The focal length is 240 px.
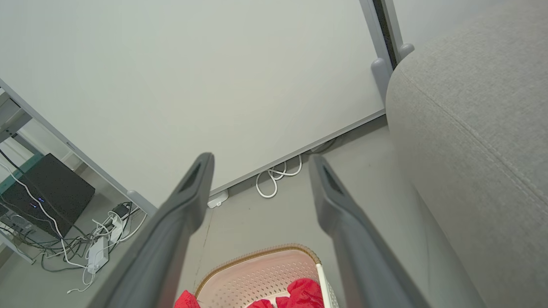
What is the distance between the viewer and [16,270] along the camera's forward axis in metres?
1.58

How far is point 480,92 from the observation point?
0.871 ft

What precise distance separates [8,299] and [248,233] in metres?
1.77

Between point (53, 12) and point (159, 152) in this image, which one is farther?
point (159, 152)

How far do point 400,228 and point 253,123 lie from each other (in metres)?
0.49

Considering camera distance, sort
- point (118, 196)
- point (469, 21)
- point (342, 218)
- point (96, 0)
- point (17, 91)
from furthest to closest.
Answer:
point (118, 196) → point (17, 91) → point (96, 0) → point (469, 21) → point (342, 218)

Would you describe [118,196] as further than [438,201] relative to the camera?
Yes

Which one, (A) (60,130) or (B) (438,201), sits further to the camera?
(A) (60,130)

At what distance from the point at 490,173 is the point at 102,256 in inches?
55.56

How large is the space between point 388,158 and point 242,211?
50.7cm

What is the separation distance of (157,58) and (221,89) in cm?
18.6

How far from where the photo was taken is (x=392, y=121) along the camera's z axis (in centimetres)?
45.8

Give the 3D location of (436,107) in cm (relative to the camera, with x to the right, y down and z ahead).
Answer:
(20.7, -6.0, 31.0)

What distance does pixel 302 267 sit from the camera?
497 millimetres

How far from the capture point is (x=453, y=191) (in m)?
0.28

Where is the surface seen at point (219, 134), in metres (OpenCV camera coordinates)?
(-0.178, -0.064, 0.774)

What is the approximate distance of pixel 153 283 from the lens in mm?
58

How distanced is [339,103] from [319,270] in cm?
50.0

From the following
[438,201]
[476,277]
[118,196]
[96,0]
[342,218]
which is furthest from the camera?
[118,196]

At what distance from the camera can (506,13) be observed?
1.079 ft

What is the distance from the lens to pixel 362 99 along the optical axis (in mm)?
740

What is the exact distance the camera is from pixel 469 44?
1.071ft

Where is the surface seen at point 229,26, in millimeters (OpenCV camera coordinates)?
(-113, -324, 594)
